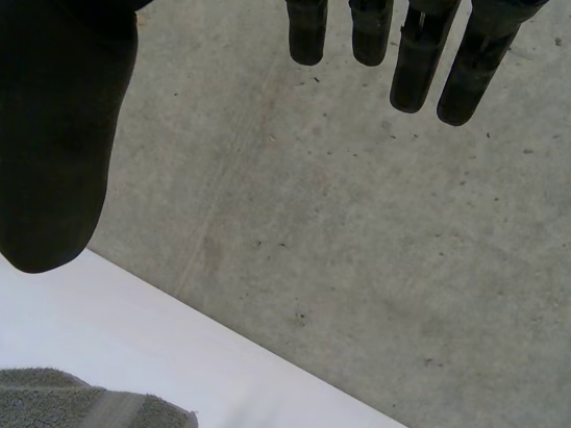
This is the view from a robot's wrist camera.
Query: Quick one: depth of pixel (73, 357)?
A) 1001 mm
B) 2150 mm
C) 466 mm
D) 217 mm
Result: C) 466 mm
Query: Can you estimate how far pixel (133, 125) is from pixel (524, 209)?
A) 635 mm
B) 334 mm
Result: A) 635 mm
Query: Is pixel (498, 134) less than 400 mm out from the lens?
A) No
B) Yes
Result: A) No
Query: Distance of pixel (133, 125) from the lens?
A) 1255 mm
B) 713 mm
Result: B) 713 mm
